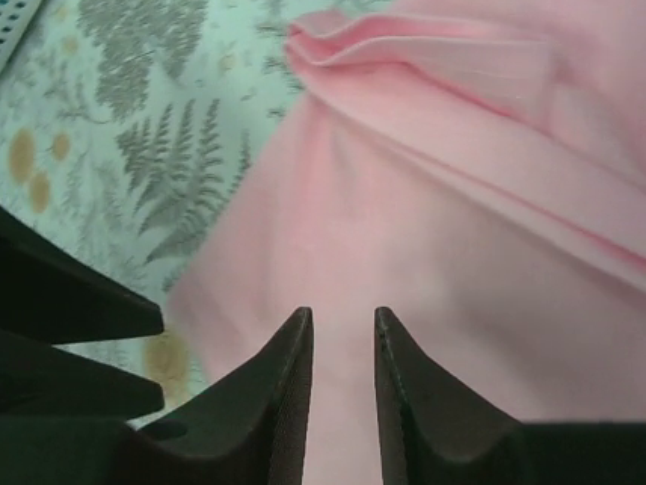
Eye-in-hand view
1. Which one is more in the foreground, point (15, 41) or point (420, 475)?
Point (420, 475).
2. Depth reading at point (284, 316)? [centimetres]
26.4 centimetres.
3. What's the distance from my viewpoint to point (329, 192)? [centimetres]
25.3 centimetres.
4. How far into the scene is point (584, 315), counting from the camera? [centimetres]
18.5 centimetres.
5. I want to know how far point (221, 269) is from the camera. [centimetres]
29.3 centimetres.
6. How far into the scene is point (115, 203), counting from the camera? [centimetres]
35.6 centimetres.
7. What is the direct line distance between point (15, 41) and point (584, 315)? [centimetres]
42.6 centimetres.
